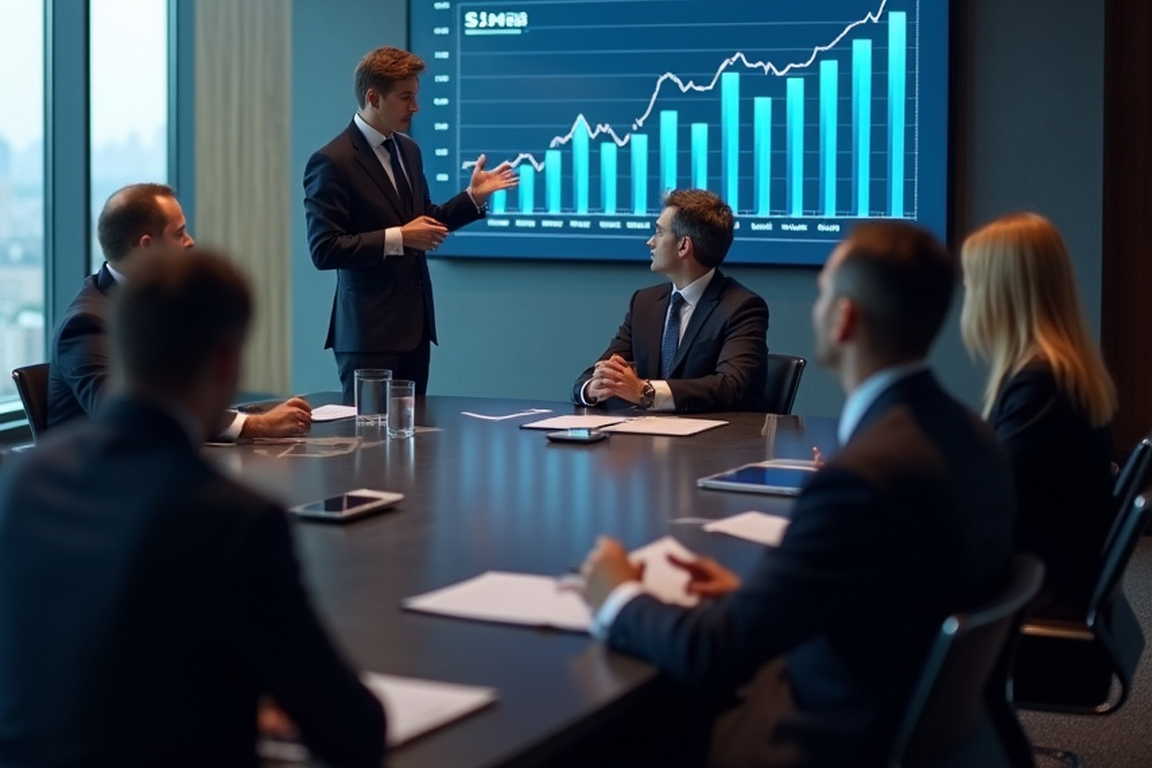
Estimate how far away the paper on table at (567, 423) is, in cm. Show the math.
Edge pixels: (524, 424), (624, 420)
Real span ≈ 26.1 cm
Span in the image = √((624 - 524)² + (424 - 420)²) = 100 px
Focal length ≈ 1640 px
Distance = focal length · real span / span in the image = 1640 · 26.1 / 100 = 428.0 cm
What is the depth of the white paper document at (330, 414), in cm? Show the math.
Edge pixels: (310, 415), (356, 409)
Real span ≈ 12.3 cm
Span in the image = √((356 - 310)² + (415 - 409)²) = 46 px
Distance = focal length · real span / span in the image = 1640 · 12.3 / 46 = 438.5 cm
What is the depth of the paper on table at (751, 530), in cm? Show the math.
Edge pixels: (706, 524), (779, 541)
Real span ≈ 13.6 cm
Span in the image = √((779 - 706)² + (541 - 524)²) = 75 px
Distance = focal length · real span / span in the image = 1640 · 13.6 / 75 = 297.4 cm
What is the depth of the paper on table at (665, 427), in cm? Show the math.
Edge pixels: (603, 430), (727, 422)
Real span ≈ 31.7 cm
Span in the image = √((727 - 603)² + (430 - 422)²) = 124 px
Distance = focal length · real span / span in the image = 1640 · 31.7 / 124 = 419.3 cm
